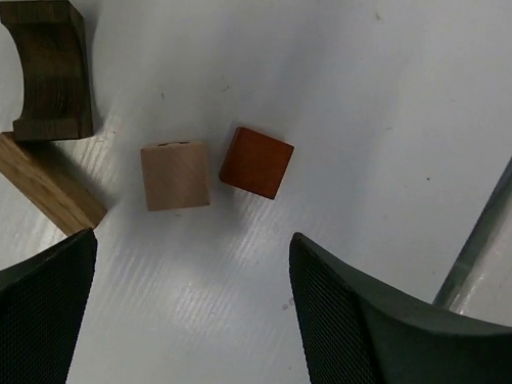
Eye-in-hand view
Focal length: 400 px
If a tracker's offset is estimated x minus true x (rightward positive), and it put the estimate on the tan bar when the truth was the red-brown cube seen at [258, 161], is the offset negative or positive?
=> Negative
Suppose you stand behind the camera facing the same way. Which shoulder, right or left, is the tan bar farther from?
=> Right
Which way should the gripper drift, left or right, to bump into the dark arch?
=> Left
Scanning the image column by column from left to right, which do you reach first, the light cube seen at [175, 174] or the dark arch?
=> The dark arch
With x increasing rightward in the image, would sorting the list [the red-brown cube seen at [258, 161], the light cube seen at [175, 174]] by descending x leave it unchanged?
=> Yes
